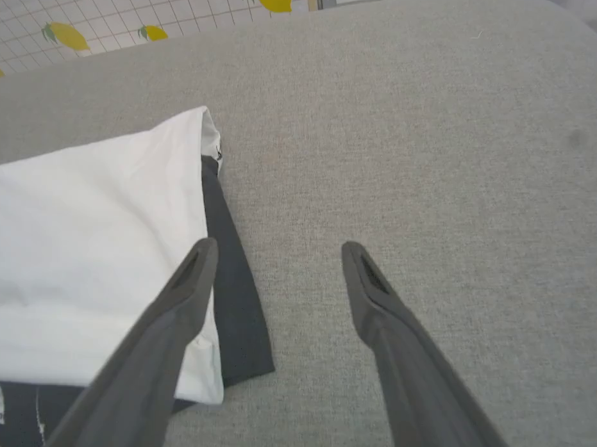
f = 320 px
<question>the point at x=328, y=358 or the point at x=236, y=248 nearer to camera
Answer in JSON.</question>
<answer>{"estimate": "point at x=328, y=358"}</answer>
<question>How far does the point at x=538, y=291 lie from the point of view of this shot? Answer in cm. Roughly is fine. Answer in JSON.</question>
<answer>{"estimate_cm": 17}</answer>
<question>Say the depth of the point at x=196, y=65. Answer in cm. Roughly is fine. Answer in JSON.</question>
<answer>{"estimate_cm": 30}</answer>
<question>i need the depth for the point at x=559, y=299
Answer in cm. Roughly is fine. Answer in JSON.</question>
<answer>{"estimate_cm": 17}</answer>
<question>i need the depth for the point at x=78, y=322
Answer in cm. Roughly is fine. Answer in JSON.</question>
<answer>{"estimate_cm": 18}</answer>
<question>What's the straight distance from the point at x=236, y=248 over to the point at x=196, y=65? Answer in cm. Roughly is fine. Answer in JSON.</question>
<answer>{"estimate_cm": 22}</answer>
